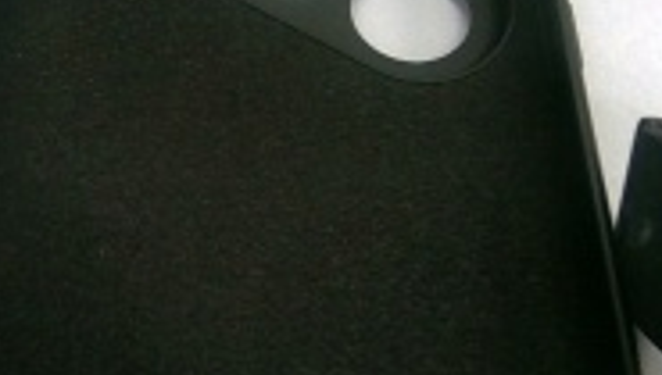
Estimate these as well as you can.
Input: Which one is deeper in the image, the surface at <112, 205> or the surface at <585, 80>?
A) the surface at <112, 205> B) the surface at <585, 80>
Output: B
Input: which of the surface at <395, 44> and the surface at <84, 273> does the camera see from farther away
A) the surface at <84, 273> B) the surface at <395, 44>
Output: B
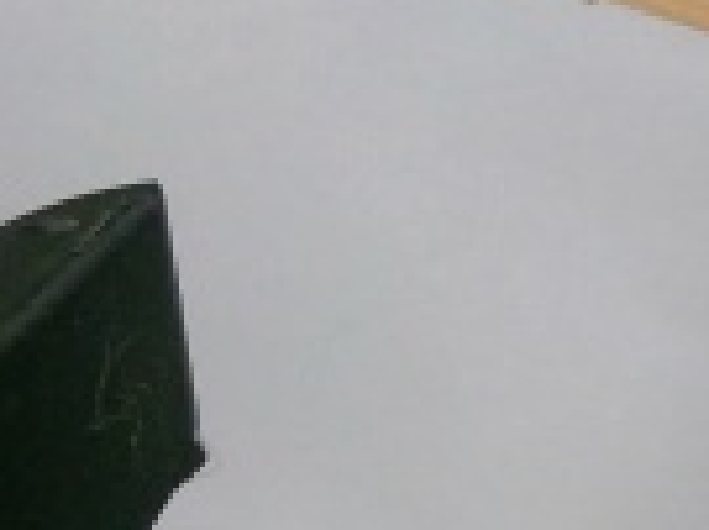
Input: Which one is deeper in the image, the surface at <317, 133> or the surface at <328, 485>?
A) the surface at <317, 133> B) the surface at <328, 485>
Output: A
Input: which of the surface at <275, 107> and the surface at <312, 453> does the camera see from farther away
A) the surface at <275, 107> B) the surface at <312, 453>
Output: A
